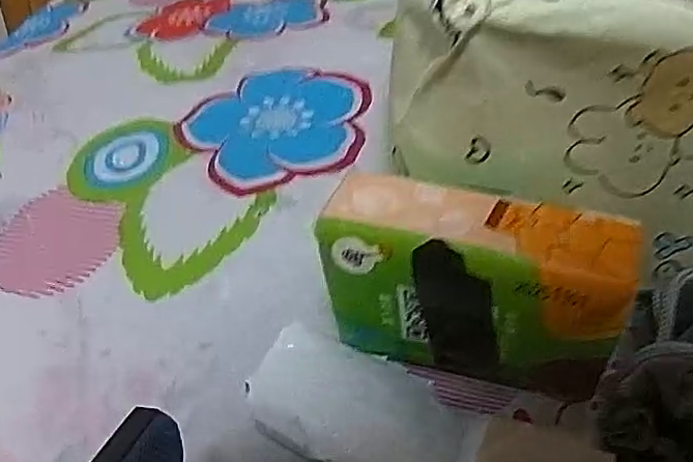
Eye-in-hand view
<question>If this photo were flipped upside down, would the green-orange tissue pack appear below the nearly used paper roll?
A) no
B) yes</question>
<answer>B</answer>
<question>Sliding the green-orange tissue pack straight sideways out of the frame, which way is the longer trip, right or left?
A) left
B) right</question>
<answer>A</answer>
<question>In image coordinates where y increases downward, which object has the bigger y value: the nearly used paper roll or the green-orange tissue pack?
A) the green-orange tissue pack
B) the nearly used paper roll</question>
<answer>B</answer>
